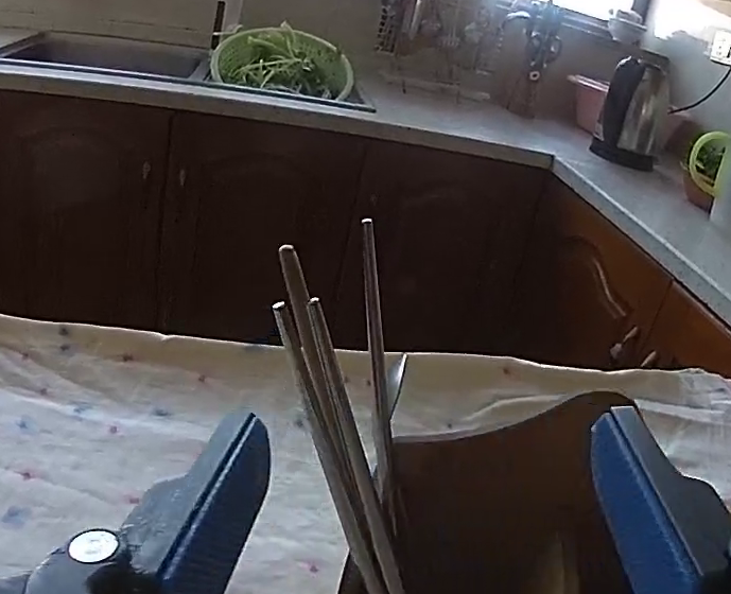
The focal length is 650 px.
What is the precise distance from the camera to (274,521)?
14.48 inches

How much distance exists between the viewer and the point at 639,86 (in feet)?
3.98

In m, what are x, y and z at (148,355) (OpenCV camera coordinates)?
(-0.158, 0.044, 0.458)

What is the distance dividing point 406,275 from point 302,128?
357 mm

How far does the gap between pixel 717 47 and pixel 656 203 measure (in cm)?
77.8

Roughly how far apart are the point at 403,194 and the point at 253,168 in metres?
0.28

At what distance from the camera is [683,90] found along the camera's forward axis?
1597 mm

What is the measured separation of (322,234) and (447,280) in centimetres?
27.1

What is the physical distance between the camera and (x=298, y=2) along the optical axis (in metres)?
1.50

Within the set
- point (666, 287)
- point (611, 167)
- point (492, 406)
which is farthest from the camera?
point (611, 167)

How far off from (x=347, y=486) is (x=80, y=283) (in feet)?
3.85

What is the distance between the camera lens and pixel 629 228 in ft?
3.05

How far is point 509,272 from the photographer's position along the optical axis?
1314 mm

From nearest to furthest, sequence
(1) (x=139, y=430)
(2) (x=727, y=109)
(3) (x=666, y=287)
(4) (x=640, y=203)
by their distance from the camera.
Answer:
1. (1) (x=139, y=430)
2. (3) (x=666, y=287)
3. (4) (x=640, y=203)
4. (2) (x=727, y=109)

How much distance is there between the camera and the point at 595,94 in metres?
1.44

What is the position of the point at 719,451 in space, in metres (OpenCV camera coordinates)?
(0.303, 0.139, 0.498)

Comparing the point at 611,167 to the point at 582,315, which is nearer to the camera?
the point at 582,315

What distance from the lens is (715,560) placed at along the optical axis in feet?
0.23

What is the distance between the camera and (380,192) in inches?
47.28

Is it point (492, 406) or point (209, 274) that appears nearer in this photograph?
point (492, 406)

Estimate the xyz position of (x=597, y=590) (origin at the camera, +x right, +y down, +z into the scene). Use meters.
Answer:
(0.090, 0.119, 0.231)

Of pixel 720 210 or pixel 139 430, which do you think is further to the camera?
pixel 720 210

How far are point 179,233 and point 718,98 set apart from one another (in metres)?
1.34
